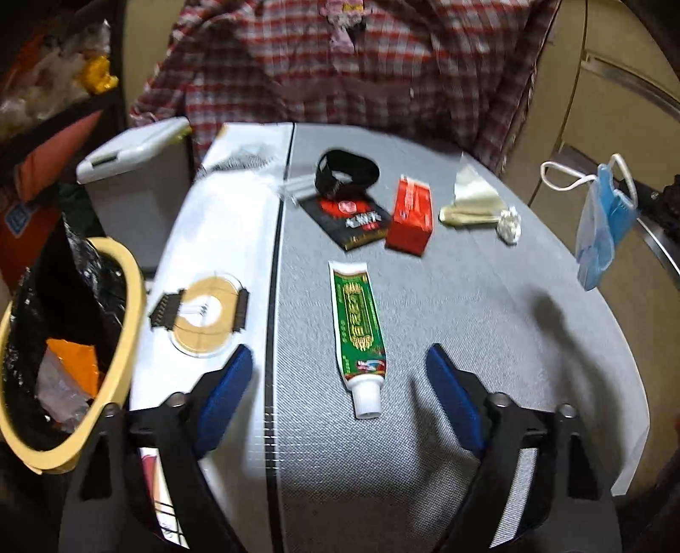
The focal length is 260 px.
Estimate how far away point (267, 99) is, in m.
0.475
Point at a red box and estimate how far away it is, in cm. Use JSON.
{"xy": [412, 217], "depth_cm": 20.2}
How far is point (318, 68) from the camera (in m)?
0.427
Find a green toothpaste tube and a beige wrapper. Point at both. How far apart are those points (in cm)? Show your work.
Green toothpaste tube: at (358, 331), depth ≈ 14.9 cm
Beige wrapper: at (471, 200), depth ≈ 24.4 cm
Offset in the image plane ≈ 17.0 cm
Depth offset = 24.4 - 14.9 = 9.5 cm
Total distance = sqrt(offset in the image plane^2 + depth offset^2) = sqrt(17.0^2 + 9.5^2) = 19.5 cm
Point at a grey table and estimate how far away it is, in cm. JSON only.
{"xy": [488, 331], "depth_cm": 16.7}
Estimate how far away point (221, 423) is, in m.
0.073
